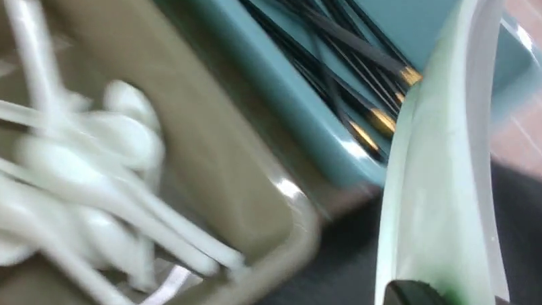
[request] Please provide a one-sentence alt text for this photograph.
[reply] A blurry close-up shows white plastic spoons in a brownish container beside a blue container of dark, thin utensils, with a pale gripper finger in front.
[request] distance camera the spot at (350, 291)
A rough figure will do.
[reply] The spot at (350, 291) sits about 49 centimetres away.
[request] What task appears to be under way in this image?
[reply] Possibly sorting or picking up utensils
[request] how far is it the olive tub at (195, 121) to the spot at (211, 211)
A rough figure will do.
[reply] About 8 centimetres, straight-line.
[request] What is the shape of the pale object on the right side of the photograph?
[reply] It is long and gently curved, and it narrows towards the top.
